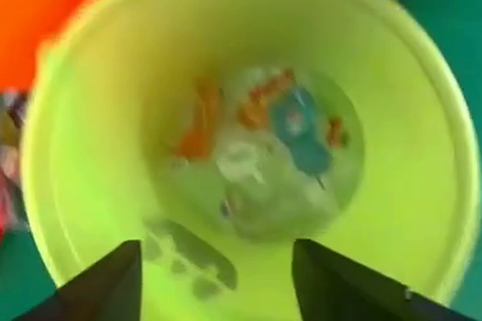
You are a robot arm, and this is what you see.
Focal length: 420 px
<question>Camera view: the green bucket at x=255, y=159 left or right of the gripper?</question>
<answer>right</answer>
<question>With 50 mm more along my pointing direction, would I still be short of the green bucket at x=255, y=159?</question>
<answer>yes</answer>
